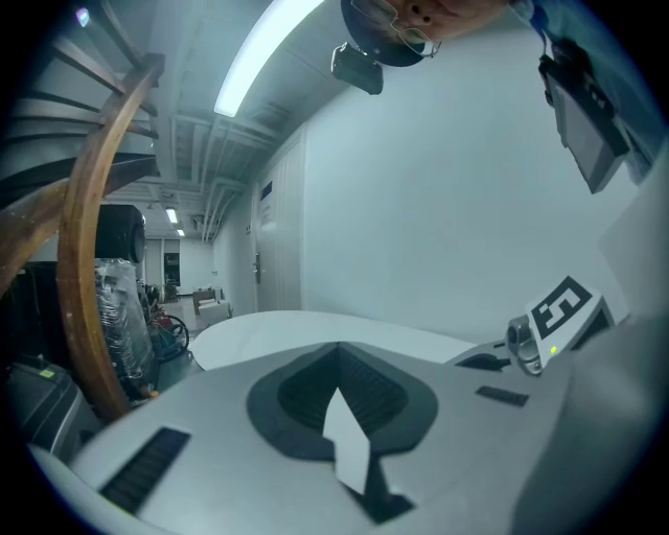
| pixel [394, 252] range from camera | 50 cm. |
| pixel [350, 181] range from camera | 54 cm. |
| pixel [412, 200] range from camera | 44 cm. |
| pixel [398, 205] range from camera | 47 cm. |
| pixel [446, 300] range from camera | 42 cm. |
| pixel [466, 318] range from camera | 38 cm. |
